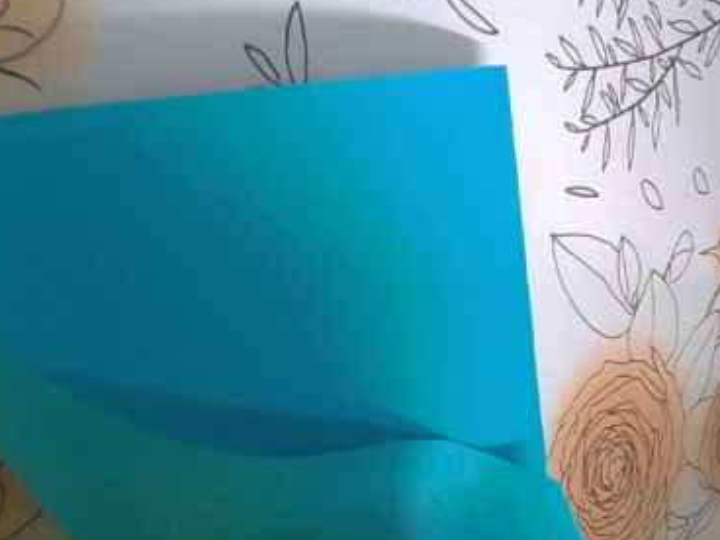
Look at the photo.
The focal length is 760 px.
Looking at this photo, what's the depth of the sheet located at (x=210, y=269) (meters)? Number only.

0.081

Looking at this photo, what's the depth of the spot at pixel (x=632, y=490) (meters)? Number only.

0.133

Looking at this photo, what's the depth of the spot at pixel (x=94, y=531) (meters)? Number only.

0.075

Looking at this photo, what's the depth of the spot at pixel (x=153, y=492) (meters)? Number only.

0.078

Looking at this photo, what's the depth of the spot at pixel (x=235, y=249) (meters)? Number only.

0.082

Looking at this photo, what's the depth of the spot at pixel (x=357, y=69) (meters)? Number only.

0.094

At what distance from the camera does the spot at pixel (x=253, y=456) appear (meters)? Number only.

0.084

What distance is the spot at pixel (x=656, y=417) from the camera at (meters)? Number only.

0.136

